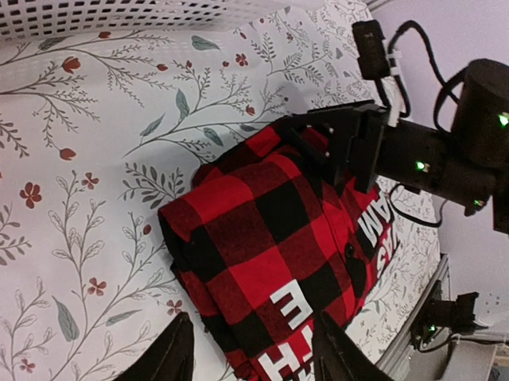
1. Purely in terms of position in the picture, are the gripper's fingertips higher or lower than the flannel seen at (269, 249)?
lower
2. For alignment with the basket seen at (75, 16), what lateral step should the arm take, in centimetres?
left by 12.1
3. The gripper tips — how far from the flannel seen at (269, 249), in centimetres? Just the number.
9.6
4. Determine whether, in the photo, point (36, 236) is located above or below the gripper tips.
above
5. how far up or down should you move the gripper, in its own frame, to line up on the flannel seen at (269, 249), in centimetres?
down by 3.4
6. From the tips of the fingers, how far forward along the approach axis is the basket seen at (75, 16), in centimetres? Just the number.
10.6
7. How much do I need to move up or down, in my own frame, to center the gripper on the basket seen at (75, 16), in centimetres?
up by 13.6
